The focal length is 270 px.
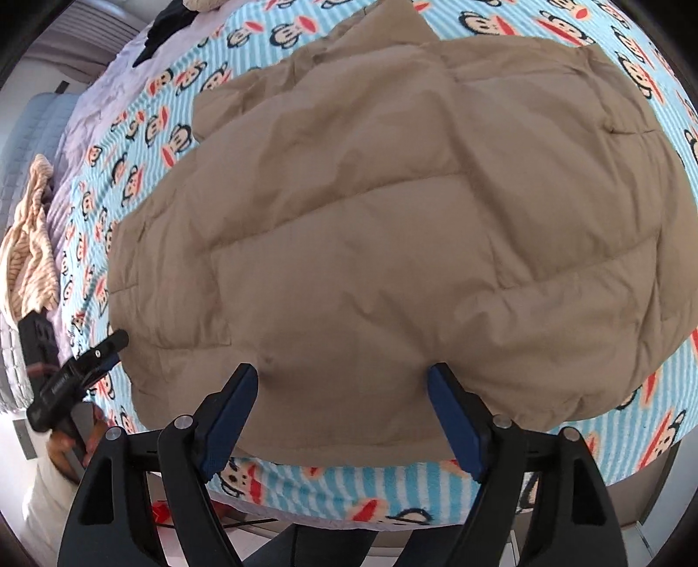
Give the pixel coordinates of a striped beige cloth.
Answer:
(31, 236)

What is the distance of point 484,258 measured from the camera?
0.107 metres

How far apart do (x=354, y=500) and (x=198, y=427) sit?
15.3 cm

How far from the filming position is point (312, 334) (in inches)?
5.30

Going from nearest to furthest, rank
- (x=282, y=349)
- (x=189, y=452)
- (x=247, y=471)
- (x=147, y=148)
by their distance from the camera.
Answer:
(x=189, y=452) → (x=282, y=349) → (x=247, y=471) → (x=147, y=148)

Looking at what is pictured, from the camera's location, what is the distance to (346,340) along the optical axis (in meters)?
0.129

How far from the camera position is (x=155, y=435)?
0.067 meters

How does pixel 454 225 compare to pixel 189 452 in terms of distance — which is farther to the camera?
pixel 454 225

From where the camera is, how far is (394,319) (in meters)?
0.121

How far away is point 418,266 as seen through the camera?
0.114 meters

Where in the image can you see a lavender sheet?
[87, 114]

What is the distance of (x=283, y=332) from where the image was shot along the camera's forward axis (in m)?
0.141

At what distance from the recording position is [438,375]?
107mm

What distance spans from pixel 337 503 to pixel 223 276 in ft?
0.617

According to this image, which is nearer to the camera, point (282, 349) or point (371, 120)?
point (371, 120)

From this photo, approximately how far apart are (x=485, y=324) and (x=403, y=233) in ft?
0.179

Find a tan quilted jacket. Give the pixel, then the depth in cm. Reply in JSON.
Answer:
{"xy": [393, 227], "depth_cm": 11.7}

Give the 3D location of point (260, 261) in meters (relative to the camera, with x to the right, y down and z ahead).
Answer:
(-0.046, -0.021, 0.147)

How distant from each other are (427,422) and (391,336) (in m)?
0.051

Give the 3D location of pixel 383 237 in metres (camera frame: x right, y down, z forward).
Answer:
(0.019, -0.027, 0.119)
